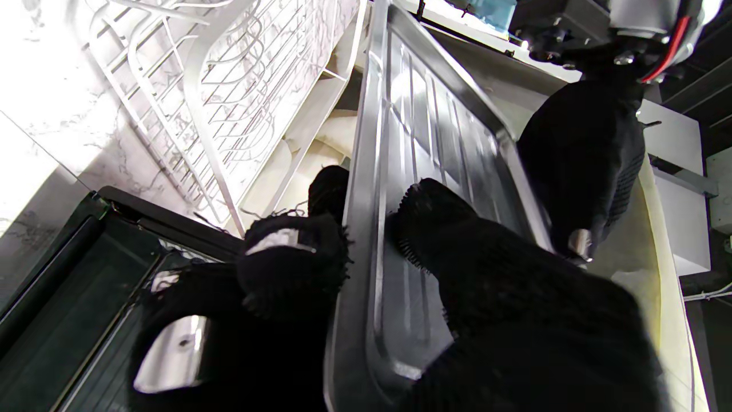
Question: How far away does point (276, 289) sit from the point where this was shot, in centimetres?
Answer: 6.4 cm

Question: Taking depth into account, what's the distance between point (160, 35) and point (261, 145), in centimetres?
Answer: 31.7 cm

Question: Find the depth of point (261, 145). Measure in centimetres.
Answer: 57.8 cm

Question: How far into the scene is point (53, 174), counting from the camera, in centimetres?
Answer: 22.0 cm

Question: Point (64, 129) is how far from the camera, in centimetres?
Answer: 21.6 cm

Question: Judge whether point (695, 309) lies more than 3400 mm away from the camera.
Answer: no

